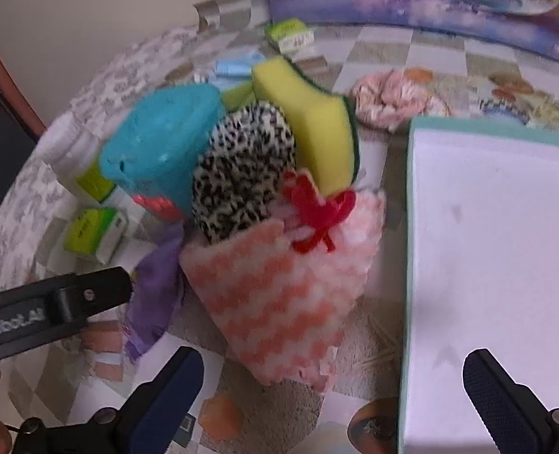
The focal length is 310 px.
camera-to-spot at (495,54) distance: 10.5 in.
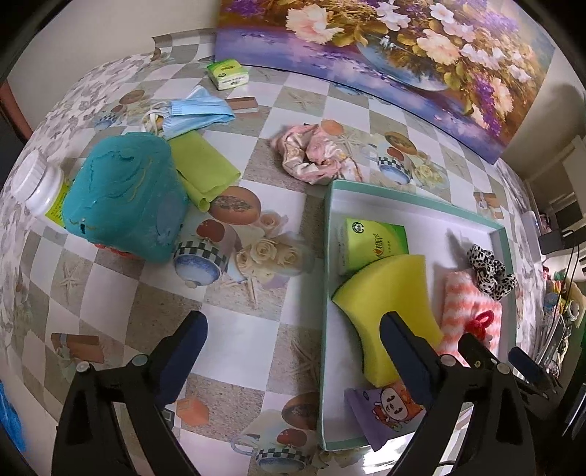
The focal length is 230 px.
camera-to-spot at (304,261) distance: 7.7 in.
